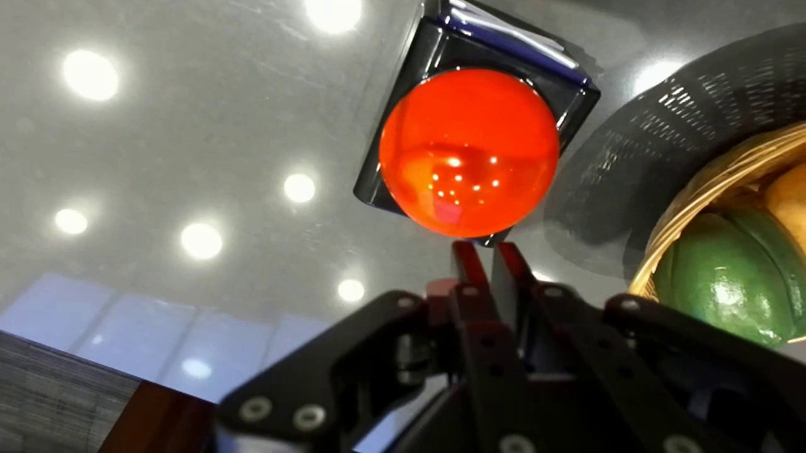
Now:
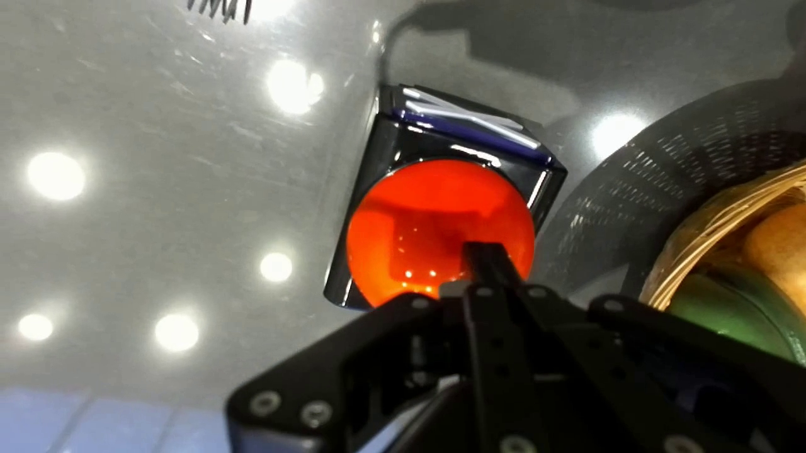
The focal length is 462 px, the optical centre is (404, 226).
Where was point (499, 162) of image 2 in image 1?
[535, 78]
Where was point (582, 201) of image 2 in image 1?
[612, 133]
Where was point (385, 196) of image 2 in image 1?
[420, 101]
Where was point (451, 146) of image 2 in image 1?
[491, 57]
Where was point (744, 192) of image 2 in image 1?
[775, 135]
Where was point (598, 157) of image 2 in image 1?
[636, 89]
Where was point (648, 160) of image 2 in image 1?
[686, 96]
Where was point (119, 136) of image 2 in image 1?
[171, 23]
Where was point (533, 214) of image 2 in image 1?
[561, 133]
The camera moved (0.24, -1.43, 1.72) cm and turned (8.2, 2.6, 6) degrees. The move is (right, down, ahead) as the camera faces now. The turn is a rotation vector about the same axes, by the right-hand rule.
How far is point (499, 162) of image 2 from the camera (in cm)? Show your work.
Same point in image 1: (535, 78)
Lens distortion: small
Without the rotation = (535, 78) rotated by (-8.2, -2.6, -6) degrees = (496, 138)
Parallax in y = 138 - 162 = -24 px
Pixels from centre = 138 - 226 = -88 px
Depth = (focal length × move down - pixels from centre × move ahead) / parallax = (462 × (-1.43) - (-88) × 1.72) / (-24) = (-660.66 - (-151.36)) / (-24) = -509.3 / (-24) = 21.2 cm
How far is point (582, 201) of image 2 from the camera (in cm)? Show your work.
Same point in image 1: (612, 133)
Lens distortion: small
Without the rotation = (612, 133) rotated by (-8.2, -2.6, -6) degrees = (576, 182)
Parallax in y = 182 - 201 = -19 px
Pixels from centre = 182 - 226 = -44 px
Depth = (focal length × move down - pixels from centre × move ahead) / parallax = (462 × (-1.43) - (-44) × 1.72) / (-19) = (-660.66 - (-75.68)) / (-19) = -584.98 / (-19) = 30.8 cm
